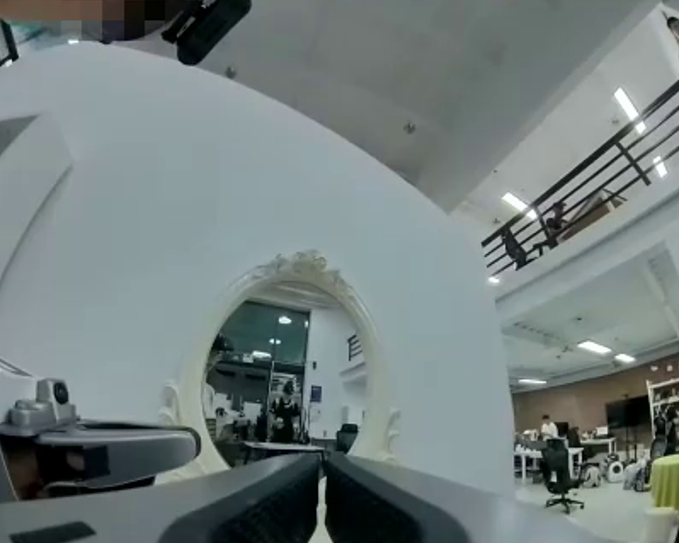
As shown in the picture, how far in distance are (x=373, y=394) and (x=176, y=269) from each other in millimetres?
635

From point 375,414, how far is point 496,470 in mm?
567

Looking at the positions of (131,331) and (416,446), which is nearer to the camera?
(131,331)

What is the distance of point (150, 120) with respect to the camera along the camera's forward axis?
2.798 feet

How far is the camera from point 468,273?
108.4cm

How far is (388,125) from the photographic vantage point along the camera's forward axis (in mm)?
4071

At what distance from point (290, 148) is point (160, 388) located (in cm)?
94.9

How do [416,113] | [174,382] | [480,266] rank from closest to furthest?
[174,382]
[480,266]
[416,113]

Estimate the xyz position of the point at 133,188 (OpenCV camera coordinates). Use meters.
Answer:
(-0.637, -0.294, 0.687)

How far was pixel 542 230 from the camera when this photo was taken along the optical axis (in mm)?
2701

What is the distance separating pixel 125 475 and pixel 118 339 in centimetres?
55.8

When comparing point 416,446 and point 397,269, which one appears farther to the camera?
point 397,269

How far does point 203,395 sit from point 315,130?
116.6 cm

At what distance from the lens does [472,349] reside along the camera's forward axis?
2.848 feet

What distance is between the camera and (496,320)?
1.025 meters

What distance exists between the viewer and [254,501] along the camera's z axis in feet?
0.172

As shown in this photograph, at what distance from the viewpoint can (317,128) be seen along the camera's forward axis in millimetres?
1180

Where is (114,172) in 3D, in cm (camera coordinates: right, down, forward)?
(-73.1, -36.9, 69.2)

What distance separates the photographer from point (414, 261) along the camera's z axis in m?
0.951

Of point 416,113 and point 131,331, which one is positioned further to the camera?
point 416,113

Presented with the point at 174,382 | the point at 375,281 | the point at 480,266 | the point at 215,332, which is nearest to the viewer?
the point at 174,382

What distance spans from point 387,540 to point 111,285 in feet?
2.539

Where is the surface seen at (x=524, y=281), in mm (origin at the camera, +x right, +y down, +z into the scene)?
(2076, 31, 2565)
